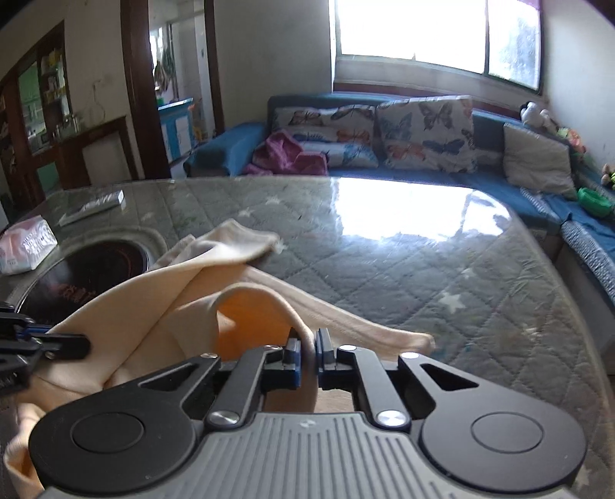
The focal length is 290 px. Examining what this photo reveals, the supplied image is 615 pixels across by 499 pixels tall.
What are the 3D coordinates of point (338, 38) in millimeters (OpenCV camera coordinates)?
(264, -1971, 1871)

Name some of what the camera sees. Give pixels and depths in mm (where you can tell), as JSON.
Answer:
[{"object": "blue sofa", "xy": [410, 177]}, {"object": "remote", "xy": [92, 207], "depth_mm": 437}, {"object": "tissue pack", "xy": [23, 246]}, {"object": "garment", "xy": [162, 307]}]

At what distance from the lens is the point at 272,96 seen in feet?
5.282

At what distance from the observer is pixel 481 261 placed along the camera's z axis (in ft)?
0.936

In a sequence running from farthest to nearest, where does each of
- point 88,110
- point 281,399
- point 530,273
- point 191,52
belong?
point 191,52
point 88,110
point 530,273
point 281,399

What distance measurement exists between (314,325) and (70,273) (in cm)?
35.6

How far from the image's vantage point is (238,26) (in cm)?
135.2

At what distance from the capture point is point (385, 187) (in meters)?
0.443

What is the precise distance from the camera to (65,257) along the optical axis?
1.093 ft

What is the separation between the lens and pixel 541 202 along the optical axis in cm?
116.9

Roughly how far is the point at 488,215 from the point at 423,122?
135.1cm

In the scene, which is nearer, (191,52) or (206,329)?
(206,329)

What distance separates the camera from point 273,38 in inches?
55.32

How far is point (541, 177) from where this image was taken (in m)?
1.286

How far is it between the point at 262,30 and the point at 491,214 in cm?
186.1

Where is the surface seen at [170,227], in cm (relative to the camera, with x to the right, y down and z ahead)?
(-19.6, -5.5, 37.1)

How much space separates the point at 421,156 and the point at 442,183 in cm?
24.0

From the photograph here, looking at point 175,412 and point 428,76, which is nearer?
point 175,412
